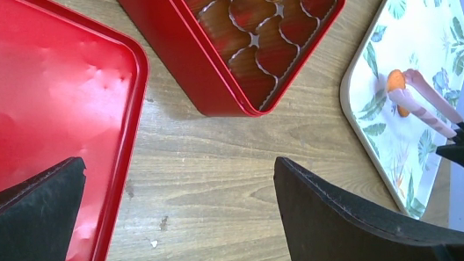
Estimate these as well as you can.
Suppose a sheet of paper hides the photo's right half. Would most of the red lid at x=22, y=86 be hidden?
(a) no (b) yes

(a)

Is the red lid at x=22, y=86 more or less of a hazard to an arm working on the left side of the view than to one on the right?
(a) more (b) less

(a)

